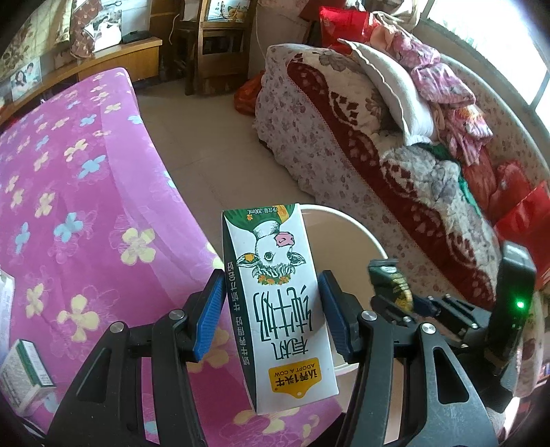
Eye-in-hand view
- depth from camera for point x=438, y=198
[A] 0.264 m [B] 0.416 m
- [B]
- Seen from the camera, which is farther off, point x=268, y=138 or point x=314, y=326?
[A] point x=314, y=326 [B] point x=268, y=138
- [B]
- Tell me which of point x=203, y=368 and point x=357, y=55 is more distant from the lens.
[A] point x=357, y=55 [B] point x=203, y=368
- [A]
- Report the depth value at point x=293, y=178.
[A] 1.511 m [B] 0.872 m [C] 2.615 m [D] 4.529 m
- [B]
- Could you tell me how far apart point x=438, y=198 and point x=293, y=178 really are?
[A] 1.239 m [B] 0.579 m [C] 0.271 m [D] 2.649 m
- [B]
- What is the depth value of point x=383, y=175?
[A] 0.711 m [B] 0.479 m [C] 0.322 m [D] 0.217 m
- [B]
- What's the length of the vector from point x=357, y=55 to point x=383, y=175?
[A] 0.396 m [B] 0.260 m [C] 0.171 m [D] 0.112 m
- [A]
